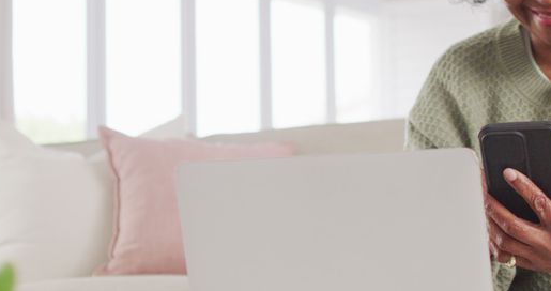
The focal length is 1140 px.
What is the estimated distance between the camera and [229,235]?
3.57 ft

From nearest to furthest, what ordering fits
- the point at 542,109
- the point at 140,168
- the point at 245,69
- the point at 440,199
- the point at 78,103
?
the point at 440,199, the point at 542,109, the point at 140,168, the point at 78,103, the point at 245,69

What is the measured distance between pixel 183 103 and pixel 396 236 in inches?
221

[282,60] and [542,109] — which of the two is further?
[282,60]

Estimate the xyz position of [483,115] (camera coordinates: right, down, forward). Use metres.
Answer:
(0.30, -0.04, 1.65)

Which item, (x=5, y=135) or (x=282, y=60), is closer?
(x=5, y=135)

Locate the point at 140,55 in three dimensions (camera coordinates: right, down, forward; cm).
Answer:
(-73, -49, 627)

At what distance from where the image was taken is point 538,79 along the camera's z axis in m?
1.62

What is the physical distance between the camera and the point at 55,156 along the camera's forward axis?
283 centimetres

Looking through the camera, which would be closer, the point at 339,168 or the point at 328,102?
the point at 339,168

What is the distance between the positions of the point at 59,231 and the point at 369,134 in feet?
2.52

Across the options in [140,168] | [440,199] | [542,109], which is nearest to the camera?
[440,199]

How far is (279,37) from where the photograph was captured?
7.43 metres

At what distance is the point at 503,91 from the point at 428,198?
716 millimetres

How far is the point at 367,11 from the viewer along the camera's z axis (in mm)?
8325

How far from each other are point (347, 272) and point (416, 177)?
4.6 inches

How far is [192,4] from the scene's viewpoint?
6654mm

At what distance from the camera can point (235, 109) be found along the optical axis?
6981 millimetres

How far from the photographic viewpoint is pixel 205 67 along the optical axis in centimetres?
675

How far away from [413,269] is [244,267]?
7.0 inches

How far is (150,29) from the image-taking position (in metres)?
6.36

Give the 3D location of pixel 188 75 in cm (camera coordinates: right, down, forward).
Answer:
(-50, -40, 658)

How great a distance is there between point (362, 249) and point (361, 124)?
1.72 metres
